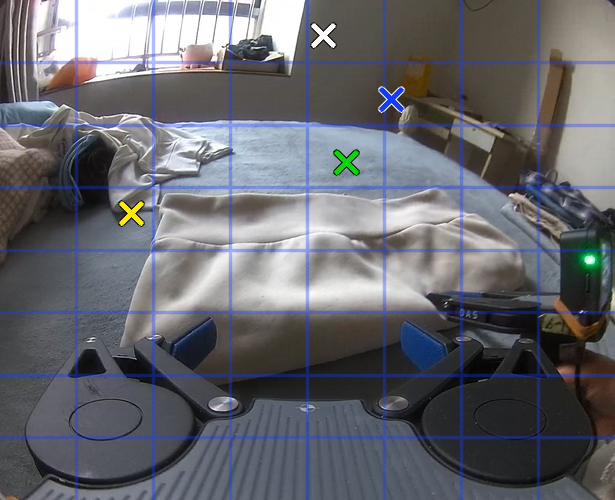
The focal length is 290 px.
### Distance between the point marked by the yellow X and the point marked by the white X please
59.4 inches

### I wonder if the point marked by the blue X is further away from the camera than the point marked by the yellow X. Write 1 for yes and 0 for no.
1

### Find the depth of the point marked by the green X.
24.1 inches

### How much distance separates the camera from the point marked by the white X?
49.5 inches

